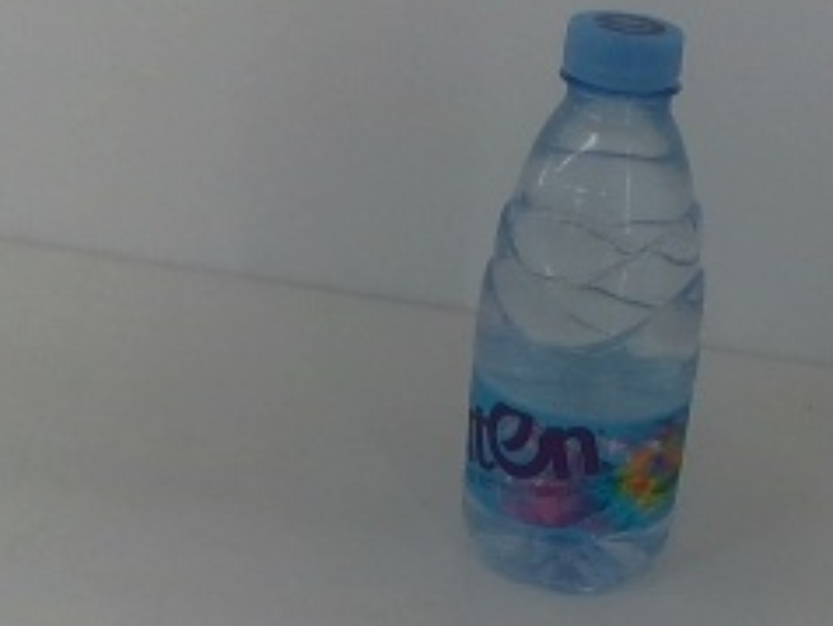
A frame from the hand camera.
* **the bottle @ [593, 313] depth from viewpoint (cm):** 42.6
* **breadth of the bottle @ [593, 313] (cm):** 6.2
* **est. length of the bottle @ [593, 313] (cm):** 16.7
